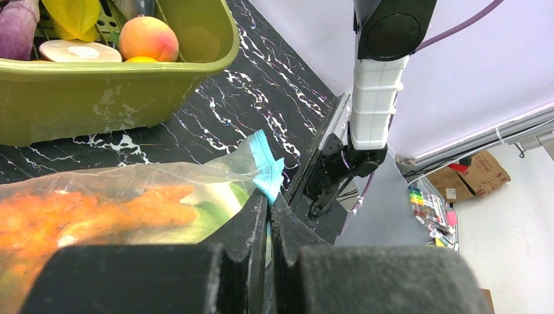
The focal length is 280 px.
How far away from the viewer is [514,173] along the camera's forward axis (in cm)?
254.1

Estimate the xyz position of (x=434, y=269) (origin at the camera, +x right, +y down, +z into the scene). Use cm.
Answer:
(1.9, 1.3, 3.2)

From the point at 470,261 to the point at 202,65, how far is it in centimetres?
283.6

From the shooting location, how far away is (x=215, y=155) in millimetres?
448

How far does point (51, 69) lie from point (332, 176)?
47.5 cm

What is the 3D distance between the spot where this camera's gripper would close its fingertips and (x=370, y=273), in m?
0.118

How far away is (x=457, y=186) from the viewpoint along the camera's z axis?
268.1 cm

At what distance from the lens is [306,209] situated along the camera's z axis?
523mm

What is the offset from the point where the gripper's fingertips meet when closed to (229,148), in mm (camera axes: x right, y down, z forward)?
(-68, -37, 320)

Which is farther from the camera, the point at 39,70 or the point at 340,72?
the point at 340,72

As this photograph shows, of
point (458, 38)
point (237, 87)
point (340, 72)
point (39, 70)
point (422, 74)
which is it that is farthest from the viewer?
point (340, 72)

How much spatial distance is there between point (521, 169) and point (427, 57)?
267.7 cm

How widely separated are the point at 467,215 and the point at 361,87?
294.4 centimetres

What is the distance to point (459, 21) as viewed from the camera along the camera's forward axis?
581 mm

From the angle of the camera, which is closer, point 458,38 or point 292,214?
point 292,214

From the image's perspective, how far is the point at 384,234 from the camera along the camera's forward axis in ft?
2.118

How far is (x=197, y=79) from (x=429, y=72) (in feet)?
1.948

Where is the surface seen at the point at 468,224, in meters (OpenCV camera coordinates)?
(1.824, 0.598, 2.597)

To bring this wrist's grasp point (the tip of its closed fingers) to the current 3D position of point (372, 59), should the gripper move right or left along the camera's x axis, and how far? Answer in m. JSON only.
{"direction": "right", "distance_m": 0.111}

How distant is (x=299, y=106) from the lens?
25.07 inches

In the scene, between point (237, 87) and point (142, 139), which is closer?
point (142, 139)

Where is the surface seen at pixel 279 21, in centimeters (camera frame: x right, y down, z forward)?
(2.0, -34.8, 71.0)

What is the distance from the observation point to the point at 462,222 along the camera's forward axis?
2.657 meters

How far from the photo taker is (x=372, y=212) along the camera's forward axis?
651 mm

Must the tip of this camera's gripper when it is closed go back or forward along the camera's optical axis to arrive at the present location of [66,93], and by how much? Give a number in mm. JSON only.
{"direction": "forward", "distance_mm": 74}

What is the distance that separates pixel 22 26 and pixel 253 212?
0.343 metres

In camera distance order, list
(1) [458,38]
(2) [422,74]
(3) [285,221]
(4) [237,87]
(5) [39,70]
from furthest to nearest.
(2) [422,74] > (1) [458,38] > (4) [237,87] > (5) [39,70] > (3) [285,221]
